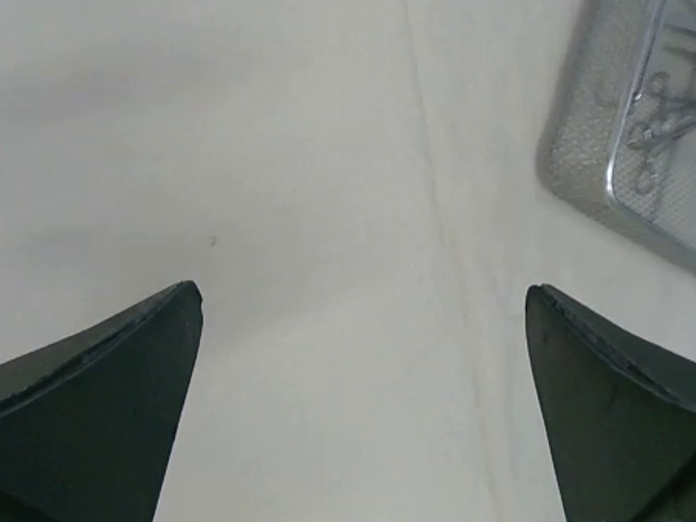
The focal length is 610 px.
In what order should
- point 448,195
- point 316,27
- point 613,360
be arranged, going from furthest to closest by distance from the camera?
point 448,195 → point 316,27 → point 613,360

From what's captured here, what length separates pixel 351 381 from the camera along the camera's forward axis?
38.6cm

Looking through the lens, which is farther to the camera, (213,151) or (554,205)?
(554,205)

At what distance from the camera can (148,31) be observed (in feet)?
0.951

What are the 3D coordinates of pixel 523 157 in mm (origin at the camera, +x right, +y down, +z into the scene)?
(128, -76, 435)

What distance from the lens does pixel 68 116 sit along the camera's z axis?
0.279m

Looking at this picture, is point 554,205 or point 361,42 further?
point 554,205

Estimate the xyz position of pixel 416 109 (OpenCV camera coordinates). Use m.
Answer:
(0.043, -0.096, 0.378)

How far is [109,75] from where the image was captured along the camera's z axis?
11.20 inches

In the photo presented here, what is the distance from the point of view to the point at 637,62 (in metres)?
0.389

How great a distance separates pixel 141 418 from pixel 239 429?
0.243 m

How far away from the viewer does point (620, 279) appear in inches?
20.50

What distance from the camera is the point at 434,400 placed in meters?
0.426

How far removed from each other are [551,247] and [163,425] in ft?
1.286

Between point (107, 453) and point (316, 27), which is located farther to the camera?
point (316, 27)

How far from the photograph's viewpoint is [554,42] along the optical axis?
0.433 m

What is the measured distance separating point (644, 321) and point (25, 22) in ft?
1.726

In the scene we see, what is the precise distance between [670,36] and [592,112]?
169mm

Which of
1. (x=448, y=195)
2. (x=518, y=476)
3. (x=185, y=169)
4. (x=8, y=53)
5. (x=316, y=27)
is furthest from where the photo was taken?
(x=518, y=476)

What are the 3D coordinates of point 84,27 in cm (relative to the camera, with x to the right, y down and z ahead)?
(-11.9, -10.6, 27.6)

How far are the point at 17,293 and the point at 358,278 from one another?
0.595 feet

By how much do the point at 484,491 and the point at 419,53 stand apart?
1.068 feet

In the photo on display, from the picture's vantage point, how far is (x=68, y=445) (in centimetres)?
9.2
